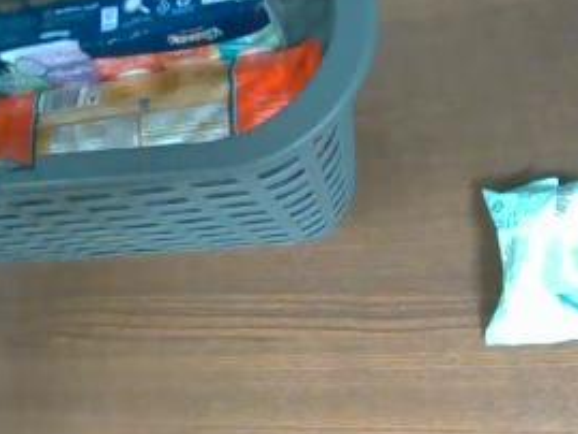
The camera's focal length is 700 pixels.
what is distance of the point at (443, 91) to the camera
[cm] 58.5cm
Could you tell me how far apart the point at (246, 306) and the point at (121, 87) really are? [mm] 215mm
